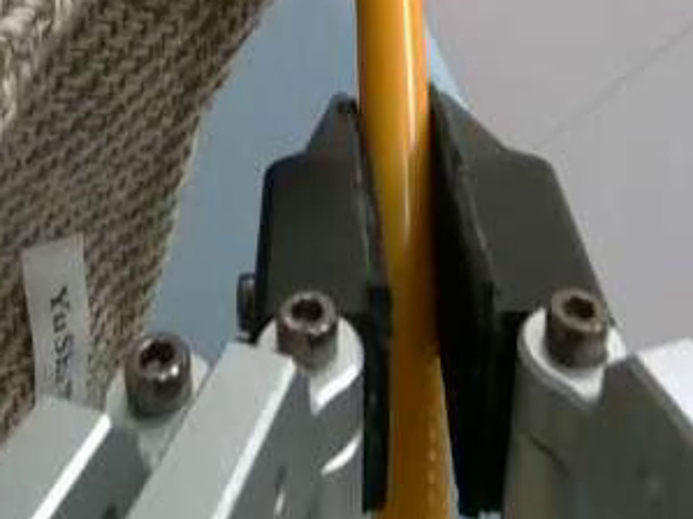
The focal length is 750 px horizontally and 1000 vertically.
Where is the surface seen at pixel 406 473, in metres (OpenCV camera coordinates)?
(0.009, 0.023, 0.115)

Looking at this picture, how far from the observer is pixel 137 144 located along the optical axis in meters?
0.155

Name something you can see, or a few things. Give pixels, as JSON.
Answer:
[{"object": "orange hanger", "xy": [388, 59]}]

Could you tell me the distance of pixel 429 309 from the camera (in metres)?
0.115

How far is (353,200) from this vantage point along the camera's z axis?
0.106 m

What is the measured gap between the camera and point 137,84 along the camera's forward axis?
15.0 cm

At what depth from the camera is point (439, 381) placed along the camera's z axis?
11.5cm

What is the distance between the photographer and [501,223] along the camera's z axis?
10.1 cm

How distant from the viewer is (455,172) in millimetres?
109

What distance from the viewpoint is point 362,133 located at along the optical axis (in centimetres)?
12.1

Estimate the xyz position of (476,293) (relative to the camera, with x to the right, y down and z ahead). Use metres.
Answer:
(0.016, 0.003, 0.096)
